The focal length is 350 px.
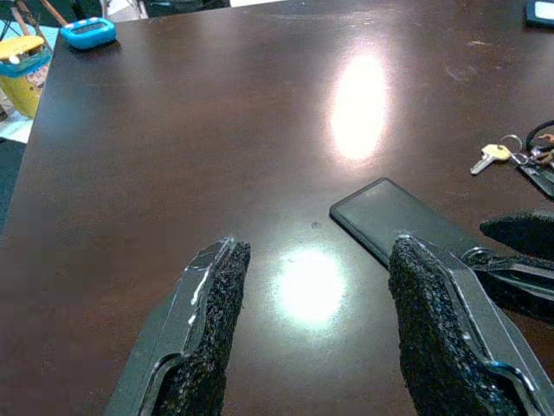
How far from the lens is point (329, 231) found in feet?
0.83

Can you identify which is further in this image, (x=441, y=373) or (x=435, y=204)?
(x=435, y=204)

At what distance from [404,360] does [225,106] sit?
333 millimetres

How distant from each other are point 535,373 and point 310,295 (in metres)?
0.16

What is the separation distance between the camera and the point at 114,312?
216 millimetres

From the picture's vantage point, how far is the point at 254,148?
1.063ft

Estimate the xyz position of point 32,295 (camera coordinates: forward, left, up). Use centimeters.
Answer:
(22.6, 15.9, -5.7)

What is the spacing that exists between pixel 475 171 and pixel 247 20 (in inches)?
16.59

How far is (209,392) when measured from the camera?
0.225ft

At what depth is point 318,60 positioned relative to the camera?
17.48 inches

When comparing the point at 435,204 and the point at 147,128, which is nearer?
the point at 435,204

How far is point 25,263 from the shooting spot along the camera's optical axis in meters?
0.24

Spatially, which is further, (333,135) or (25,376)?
(333,135)

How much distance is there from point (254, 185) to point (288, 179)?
0.03 m

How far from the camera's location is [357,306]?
0.21 metres

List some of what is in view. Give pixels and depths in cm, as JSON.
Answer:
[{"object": "phone", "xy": [408, 227], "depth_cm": 24.7}]

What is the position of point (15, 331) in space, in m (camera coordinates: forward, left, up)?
(0.210, 0.158, -0.074)

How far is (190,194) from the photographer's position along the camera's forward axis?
0.28 m
